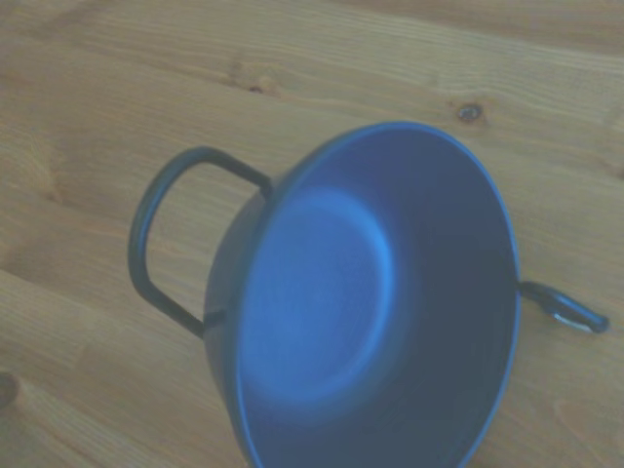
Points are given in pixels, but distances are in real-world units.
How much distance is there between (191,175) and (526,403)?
0.197 metres

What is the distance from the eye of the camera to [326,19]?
322 millimetres

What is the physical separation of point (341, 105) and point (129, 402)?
18.1 centimetres

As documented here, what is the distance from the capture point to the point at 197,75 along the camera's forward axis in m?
0.338

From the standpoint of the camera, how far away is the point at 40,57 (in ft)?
1.249

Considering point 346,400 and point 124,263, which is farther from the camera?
point 124,263

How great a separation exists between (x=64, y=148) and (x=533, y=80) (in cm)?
25.8

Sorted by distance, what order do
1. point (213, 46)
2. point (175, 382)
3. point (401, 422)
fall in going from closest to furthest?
point (401, 422) < point (175, 382) < point (213, 46)

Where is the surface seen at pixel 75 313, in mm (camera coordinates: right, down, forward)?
(-124, 41, 320)

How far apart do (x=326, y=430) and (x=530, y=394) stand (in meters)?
0.083

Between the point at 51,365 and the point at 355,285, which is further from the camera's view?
the point at 51,365

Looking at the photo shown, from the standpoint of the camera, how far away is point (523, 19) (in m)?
0.287

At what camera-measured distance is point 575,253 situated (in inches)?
9.87

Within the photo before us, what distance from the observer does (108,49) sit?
0.365 metres

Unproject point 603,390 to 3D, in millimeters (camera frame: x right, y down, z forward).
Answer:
(113, 59, 234)

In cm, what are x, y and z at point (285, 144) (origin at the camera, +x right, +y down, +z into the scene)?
(-1.3, -4.8, 30.9)

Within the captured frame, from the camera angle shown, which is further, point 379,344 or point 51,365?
point 51,365

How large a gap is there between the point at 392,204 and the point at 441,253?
1.16 inches

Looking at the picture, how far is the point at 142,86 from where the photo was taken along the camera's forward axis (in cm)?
34.8

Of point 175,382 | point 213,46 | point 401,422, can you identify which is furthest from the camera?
point 213,46

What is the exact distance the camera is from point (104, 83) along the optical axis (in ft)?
1.174

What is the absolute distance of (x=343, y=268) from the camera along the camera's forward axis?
24.8 cm

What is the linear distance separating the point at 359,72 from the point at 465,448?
0.609ft
